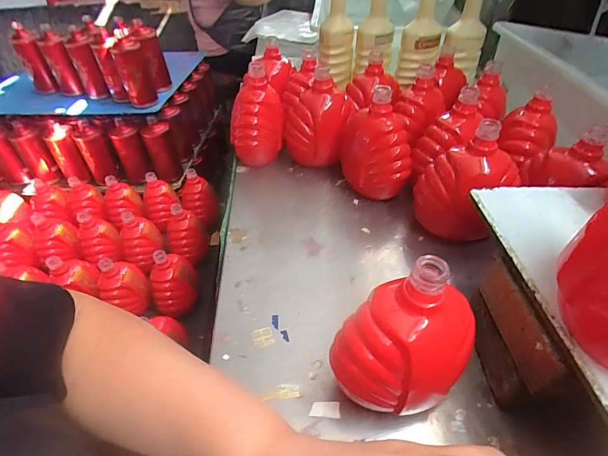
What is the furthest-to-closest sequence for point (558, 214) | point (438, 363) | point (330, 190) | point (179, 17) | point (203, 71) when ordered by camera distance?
point (179, 17), point (203, 71), point (330, 190), point (558, 214), point (438, 363)

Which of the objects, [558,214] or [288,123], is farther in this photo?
[288,123]

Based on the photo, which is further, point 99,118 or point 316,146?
point 99,118

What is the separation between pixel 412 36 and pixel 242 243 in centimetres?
54.8

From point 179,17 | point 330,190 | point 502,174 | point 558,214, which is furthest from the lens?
point 179,17

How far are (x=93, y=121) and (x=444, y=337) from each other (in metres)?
1.180

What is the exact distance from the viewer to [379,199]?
578mm

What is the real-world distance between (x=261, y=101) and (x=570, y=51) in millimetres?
634

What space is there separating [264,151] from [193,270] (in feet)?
1.379

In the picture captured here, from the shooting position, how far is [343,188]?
61.8 centimetres

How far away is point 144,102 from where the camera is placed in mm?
1095

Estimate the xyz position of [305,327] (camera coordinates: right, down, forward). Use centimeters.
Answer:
(0.2, 11.8, 42.1)

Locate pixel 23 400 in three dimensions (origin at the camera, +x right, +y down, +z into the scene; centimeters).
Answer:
(-17.0, 10.4, 21.6)

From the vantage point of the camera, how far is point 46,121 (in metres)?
1.055

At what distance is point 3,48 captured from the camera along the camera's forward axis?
66.12 inches

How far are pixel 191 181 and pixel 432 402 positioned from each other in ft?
2.746

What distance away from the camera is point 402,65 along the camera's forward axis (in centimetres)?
71.9

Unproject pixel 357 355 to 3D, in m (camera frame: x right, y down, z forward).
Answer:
(0.046, 0.109, 0.304)

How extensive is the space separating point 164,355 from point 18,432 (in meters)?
0.090

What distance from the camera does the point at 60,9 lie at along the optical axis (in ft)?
5.427

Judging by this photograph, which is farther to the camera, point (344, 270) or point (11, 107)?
point (11, 107)

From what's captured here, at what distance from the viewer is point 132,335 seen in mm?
282

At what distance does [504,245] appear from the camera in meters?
0.341
